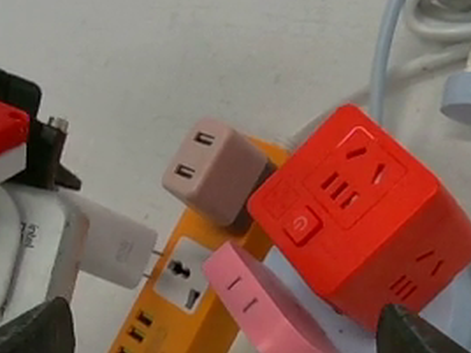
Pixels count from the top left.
Prompt: So the gripper opens to 7 in. Is the red cube socket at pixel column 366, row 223 too wide for it?
Response: no

Prompt: So in this shot, is the pink adapter right or left of the red cube socket?
Response: left

Prompt: Considering only the vertical axis of the image, is the pink adapter down or up from the red cube socket?
Response: down

